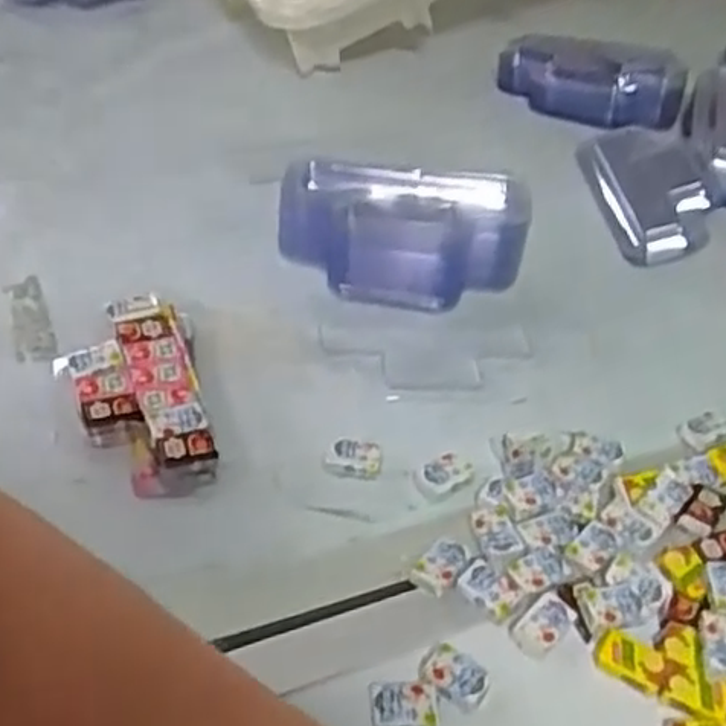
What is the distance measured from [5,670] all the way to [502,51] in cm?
68.7

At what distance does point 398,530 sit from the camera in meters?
0.456

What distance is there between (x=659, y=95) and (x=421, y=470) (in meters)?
0.428

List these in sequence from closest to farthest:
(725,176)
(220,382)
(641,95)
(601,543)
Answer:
(601,543), (220,382), (725,176), (641,95)

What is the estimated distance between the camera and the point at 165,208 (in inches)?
24.62

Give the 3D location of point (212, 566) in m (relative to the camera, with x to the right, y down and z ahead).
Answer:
(-0.065, 0.088, 0.430)

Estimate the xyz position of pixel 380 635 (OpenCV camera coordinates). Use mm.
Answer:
(7, 112, 411)

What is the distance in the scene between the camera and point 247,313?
1.829ft

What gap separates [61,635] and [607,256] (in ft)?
1.423

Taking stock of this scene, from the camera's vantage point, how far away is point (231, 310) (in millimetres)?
558

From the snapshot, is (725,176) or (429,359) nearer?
(429,359)

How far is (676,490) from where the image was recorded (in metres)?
0.469

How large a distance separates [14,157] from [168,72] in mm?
159

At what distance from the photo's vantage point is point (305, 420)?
1.617ft

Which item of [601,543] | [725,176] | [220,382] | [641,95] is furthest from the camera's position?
[641,95]

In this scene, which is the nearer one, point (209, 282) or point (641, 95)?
point (209, 282)

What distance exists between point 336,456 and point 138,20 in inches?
21.00

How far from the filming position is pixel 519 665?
15.95 inches

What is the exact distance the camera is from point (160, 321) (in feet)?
1.652

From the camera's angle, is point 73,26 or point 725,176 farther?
point 73,26

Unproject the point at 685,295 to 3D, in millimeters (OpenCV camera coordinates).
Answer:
(196, -41, 601)

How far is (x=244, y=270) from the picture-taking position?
58.1 cm

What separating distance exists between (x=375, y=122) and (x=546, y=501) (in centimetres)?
39.9
